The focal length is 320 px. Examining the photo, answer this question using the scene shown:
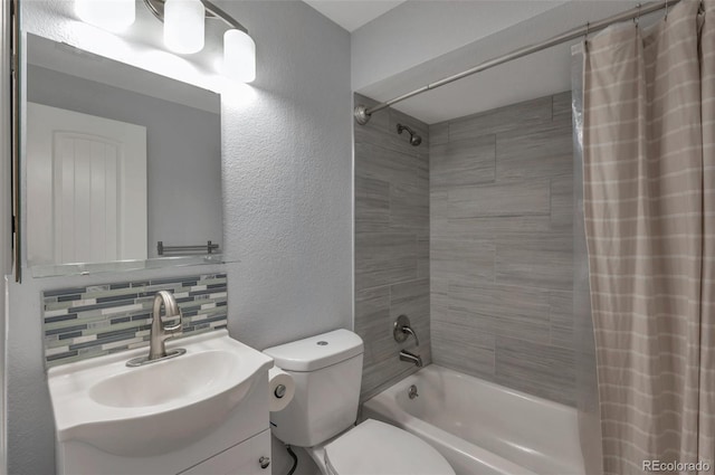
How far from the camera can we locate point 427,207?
2258 millimetres

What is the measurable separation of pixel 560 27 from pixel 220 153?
4.36 feet

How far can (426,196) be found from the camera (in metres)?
2.25

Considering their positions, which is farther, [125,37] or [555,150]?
[555,150]

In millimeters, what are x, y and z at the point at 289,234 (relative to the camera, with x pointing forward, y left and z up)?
(1470, 309, 15)

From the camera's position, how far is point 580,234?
1159 millimetres

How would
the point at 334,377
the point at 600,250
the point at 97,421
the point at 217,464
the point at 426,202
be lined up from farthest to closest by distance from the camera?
the point at 426,202, the point at 334,377, the point at 600,250, the point at 217,464, the point at 97,421

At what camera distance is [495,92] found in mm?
1716

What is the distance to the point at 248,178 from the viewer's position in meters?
1.33

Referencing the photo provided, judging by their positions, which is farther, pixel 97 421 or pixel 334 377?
pixel 334 377

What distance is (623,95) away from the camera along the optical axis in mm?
1032

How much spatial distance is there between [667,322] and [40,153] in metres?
1.90

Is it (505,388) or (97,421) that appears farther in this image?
(505,388)

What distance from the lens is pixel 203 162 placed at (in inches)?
47.4

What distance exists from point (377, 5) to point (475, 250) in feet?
4.80

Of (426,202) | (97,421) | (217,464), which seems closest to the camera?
(97,421)

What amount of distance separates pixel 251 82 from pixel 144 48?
1.25 ft

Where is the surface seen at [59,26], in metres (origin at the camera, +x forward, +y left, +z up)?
(0.92, 0.85, 0.60)

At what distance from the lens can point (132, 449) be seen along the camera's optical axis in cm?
73

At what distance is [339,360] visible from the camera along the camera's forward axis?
1364mm

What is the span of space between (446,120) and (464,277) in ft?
3.50

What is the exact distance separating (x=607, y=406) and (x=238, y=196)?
154 cm

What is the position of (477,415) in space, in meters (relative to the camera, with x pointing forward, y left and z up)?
(1.96, -0.73, -1.08)
